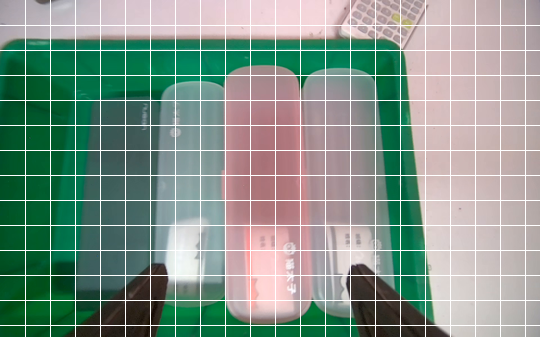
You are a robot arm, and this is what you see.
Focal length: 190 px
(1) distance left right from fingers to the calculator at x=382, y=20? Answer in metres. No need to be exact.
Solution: 0.15 metres to the right to line up with the calculator at x=382, y=20.
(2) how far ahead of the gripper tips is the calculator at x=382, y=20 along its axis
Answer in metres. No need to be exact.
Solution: 0.23 metres along the approach axis.
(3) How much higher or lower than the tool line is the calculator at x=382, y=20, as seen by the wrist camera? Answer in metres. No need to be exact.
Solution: Moving 0.14 metres up aligns it.
